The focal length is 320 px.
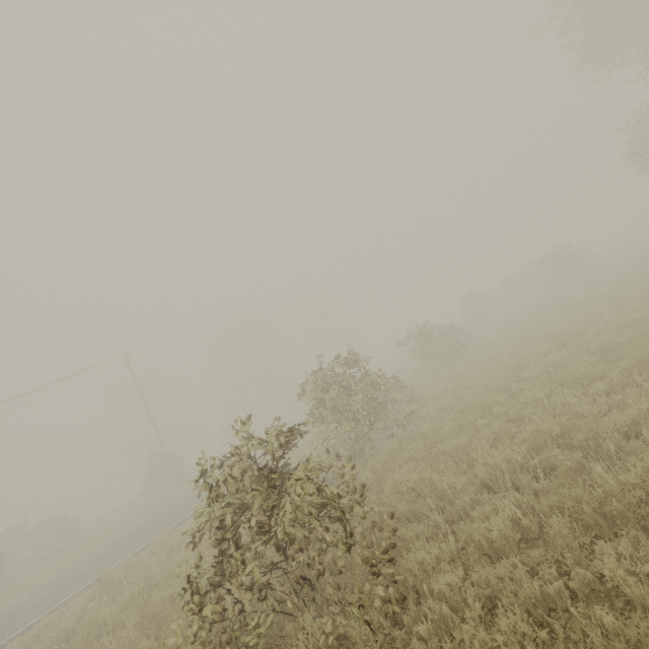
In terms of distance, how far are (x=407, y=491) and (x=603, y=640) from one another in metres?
4.25

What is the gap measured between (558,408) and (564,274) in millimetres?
21533

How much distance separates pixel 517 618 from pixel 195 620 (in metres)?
3.68

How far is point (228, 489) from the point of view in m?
4.41

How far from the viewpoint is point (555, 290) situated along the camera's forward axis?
25359 millimetres

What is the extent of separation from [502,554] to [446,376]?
40.0ft

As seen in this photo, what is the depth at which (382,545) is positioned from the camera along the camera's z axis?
4215 millimetres

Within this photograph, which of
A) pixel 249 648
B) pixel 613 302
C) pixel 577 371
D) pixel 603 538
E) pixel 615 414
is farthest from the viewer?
pixel 613 302

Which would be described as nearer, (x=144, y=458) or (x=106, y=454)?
(x=144, y=458)

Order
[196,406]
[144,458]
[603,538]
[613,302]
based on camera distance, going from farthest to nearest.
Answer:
[196,406]
[144,458]
[613,302]
[603,538]

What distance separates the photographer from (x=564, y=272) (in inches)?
943

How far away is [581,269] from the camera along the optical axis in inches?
1000

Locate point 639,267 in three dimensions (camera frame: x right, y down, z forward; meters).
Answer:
(17.15, -3.12, 17.67)

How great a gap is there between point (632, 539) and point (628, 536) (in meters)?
0.44

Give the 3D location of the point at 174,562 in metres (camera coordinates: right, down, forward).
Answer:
(-4.32, 6.88, 9.38)

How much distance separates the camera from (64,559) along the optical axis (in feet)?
59.9

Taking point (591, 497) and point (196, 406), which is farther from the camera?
point (196, 406)

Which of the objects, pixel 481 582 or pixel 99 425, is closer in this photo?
pixel 481 582
